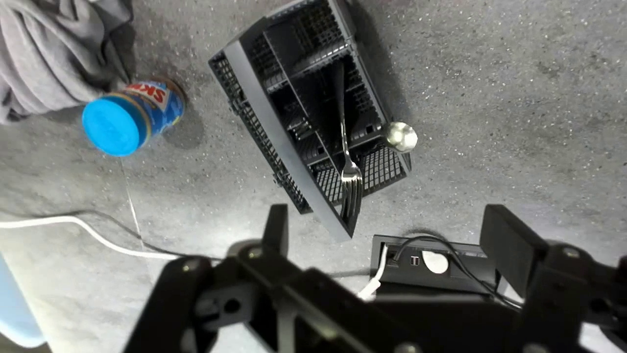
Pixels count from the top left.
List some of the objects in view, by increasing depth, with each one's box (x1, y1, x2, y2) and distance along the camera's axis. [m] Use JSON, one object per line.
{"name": "blue lid peanut butter jar", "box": [82, 77, 185, 156], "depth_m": 0.425}
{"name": "light blue plastic object", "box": [82, 96, 147, 156], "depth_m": 0.427}
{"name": "gray cloth", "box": [0, 0, 131, 124], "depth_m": 0.472}
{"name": "white cable", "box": [357, 245, 388, 300], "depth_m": 0.638}
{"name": "white cable", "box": [0, 216, 179, 260], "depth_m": 0.721}
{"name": "light blue plastic object", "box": [0, 254, 46, 349], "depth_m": 0.874}

